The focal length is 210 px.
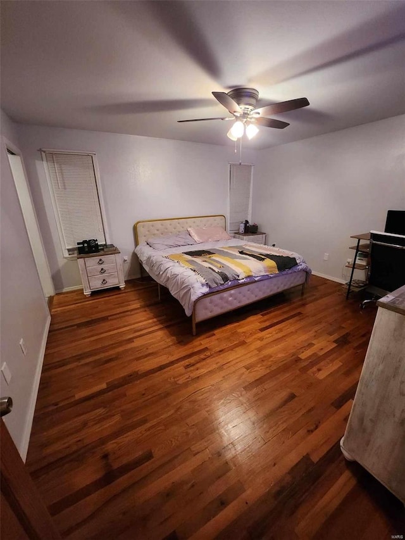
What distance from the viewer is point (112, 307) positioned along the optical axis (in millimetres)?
3064

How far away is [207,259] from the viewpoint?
3.01 m

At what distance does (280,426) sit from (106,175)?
3950 millimetres

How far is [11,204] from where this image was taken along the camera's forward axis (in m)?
2.06

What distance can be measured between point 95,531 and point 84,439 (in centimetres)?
49

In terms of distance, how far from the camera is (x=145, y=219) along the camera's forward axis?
401 centimetres

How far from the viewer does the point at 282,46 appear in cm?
146

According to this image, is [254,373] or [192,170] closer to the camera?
[254,373]

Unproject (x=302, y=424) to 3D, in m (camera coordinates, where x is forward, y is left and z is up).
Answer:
(1.50, -0.69, -1.08)

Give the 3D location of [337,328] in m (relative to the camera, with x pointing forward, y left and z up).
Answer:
(2.54, -1.60, -0.69)

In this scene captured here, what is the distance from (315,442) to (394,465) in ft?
1.38

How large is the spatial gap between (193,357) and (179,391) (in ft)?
1.28

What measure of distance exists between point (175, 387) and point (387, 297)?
1.60 meters

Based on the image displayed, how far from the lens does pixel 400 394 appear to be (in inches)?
39.5

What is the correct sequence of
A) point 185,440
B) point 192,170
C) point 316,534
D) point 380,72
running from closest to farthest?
point 316,534, point 185,440, point 380,72, point 192,170

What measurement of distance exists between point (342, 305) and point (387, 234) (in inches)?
43.4

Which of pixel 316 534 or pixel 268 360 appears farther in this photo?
pixel 268 360

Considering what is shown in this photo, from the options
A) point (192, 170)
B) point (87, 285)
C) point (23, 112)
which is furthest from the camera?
point (192, 170)

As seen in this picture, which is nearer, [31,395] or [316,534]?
[316,534]

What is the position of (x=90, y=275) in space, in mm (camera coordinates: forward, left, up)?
(3338, 1737, -79)

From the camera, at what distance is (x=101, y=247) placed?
363 centimetres

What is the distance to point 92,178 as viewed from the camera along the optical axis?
3.44 meters

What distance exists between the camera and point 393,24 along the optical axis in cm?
130
